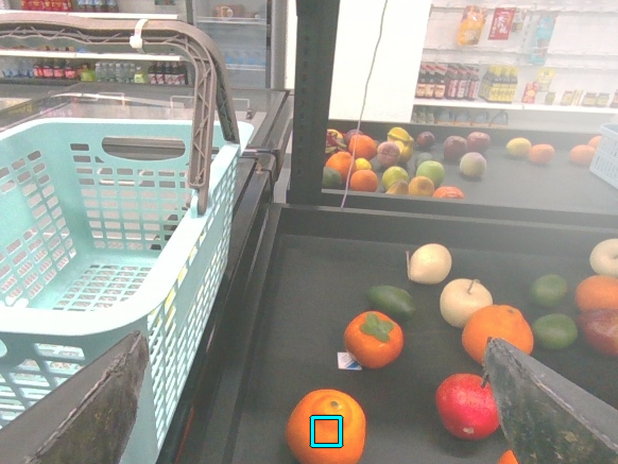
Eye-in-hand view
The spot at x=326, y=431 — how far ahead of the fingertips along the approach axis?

around 22.4 cm

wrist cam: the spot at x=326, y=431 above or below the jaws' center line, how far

down: 31.9 cm

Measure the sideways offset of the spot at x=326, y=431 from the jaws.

right: 4.4 cm

